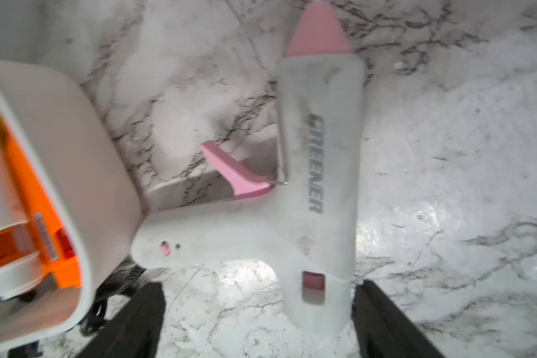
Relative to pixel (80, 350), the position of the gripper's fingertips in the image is higher.
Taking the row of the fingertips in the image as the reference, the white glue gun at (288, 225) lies above it.
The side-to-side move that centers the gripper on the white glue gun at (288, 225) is 1.3 centimeters to the right.
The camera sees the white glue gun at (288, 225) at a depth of 13.4 centimeters.
